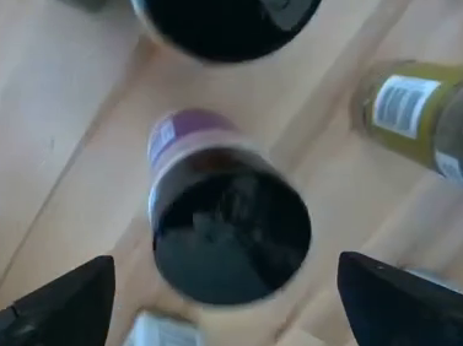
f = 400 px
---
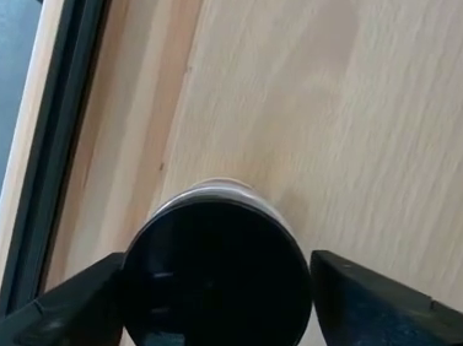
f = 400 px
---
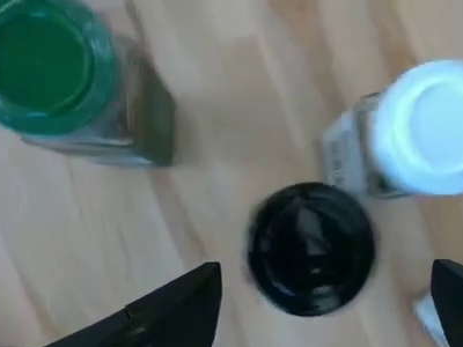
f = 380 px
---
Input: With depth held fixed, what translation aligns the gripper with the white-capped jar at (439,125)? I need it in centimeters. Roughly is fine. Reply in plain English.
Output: Needs 4 centimetres right and 4 centimetres up to point at the white-capped jar at (439,125).
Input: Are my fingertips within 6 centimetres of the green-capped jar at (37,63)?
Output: no
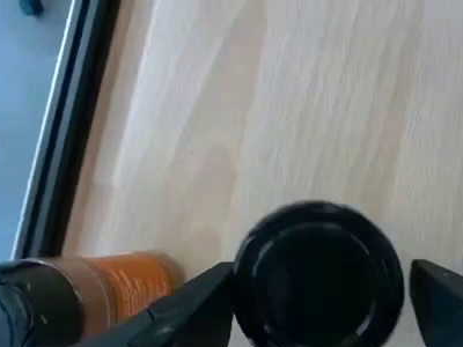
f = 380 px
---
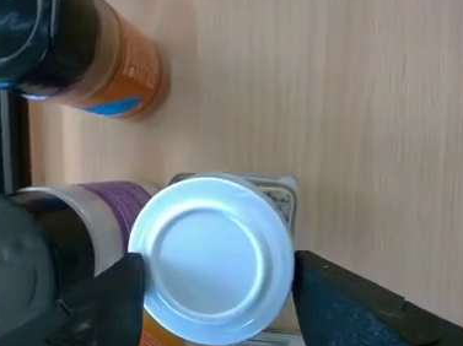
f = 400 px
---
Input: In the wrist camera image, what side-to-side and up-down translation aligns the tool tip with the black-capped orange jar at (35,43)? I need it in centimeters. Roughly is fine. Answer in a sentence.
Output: The offset is 5 centimetres left and 6 centimetres up.
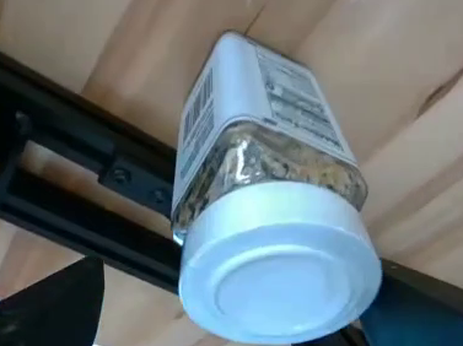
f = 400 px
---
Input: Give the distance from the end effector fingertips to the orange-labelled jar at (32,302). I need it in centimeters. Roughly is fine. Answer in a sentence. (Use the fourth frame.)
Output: It measures 9 centimetres.
